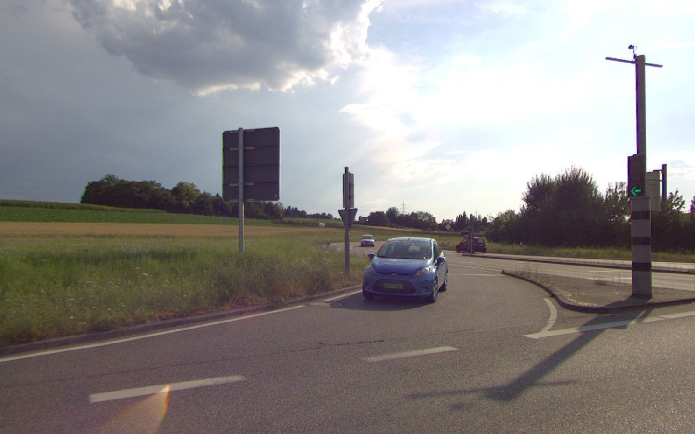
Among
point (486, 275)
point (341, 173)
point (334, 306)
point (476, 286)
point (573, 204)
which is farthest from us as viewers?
point (573, 204)

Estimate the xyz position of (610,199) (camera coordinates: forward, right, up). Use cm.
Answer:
(5027, 2816, 184)

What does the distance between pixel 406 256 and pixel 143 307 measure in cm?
592

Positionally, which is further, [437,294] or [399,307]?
[437,294]

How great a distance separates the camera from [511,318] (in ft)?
27.0

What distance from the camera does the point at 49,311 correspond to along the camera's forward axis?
6.09 meters

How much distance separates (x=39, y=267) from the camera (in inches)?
375

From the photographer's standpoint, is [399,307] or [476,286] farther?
[476,286]

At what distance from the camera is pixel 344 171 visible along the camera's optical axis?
1526 centimetres

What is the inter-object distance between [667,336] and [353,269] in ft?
30.4

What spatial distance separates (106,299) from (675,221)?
49025 millimetres

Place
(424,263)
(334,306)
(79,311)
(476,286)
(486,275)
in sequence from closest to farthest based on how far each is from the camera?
1. (79,311)
2. (334,306)
3. (424,263)
4. (476,286)
5. (486,275)

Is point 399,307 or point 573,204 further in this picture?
point 573,204

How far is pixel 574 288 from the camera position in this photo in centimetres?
1196

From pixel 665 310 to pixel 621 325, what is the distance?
246cm

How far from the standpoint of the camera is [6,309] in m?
6.19

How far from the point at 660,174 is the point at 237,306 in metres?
12.4

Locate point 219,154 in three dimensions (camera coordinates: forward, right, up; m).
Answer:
(16.72, -4.68, 2.20)

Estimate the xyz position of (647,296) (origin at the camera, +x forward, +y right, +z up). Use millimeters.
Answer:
(10816, 6948, -1766)

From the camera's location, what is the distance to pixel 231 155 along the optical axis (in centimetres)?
1674

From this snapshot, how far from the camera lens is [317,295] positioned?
35.1ft

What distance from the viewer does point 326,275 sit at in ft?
45.1

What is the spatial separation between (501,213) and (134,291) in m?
72.3
